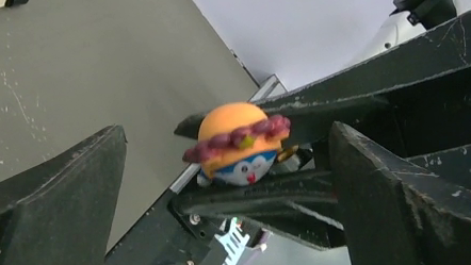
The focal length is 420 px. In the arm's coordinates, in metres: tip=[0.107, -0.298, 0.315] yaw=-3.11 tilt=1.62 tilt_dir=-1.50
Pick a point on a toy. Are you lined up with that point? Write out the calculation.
Toy: pixel (239, 139)
Where the gripper would land if lowered vertically: (225, 135)
Gap right in the image ≈ 0.001 m
Gap up in the image ≈ -0.005 m
Image right, in the arm's axes = (cos(yaw), sin(yaw)) = (cos(-3.11), sin(-3.11)) = (-1.000, -0.032)
Image up, in the arm's axes = (-sin(yaw), cos(yaw)) = (0.032, -1.000)
Move = gap right × image right + gap up × image up = 0.001 × (-1.000, -0.032) + (-0.005) × (0.032, -1.000) = (-0.001, 0.005) m
Target = tip + move = (0.107, -0.298) + (-0.001, 0.005) = (0.106, -0.293) m
Distance to move = √((-0.001)² + 0.005²) = 0.005 m
Lined up (within 0.02 m)? 0.005 < 0.02, so yes
